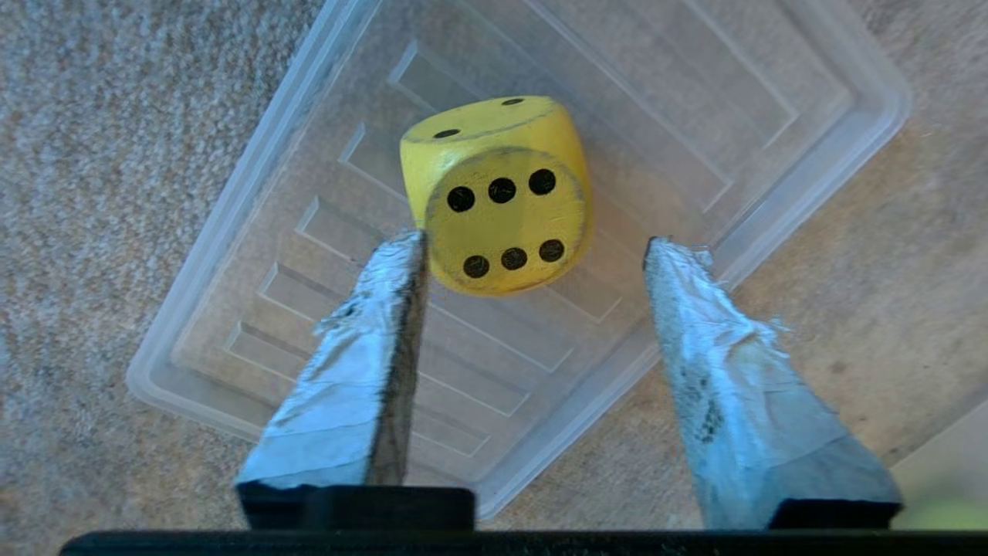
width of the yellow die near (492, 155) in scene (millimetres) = 49
